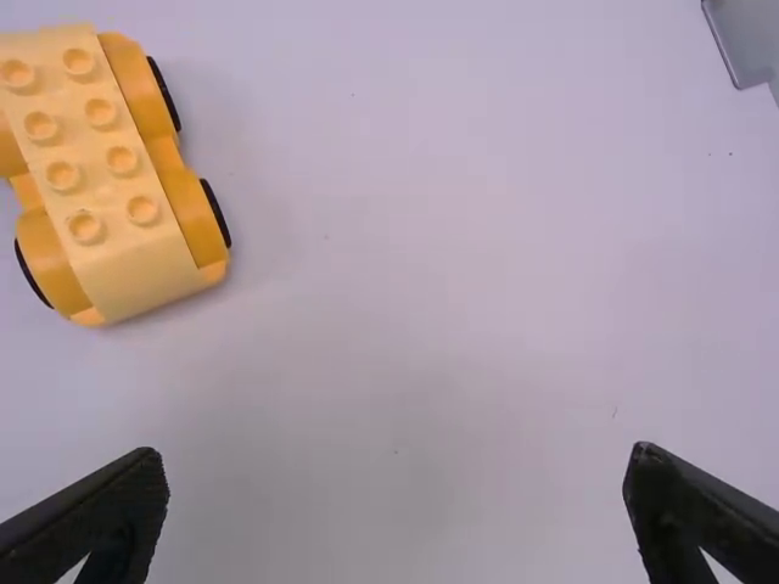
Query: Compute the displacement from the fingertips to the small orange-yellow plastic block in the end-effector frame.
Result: 3.5 inches left; 1.8 inches up; 2.7 inches forward
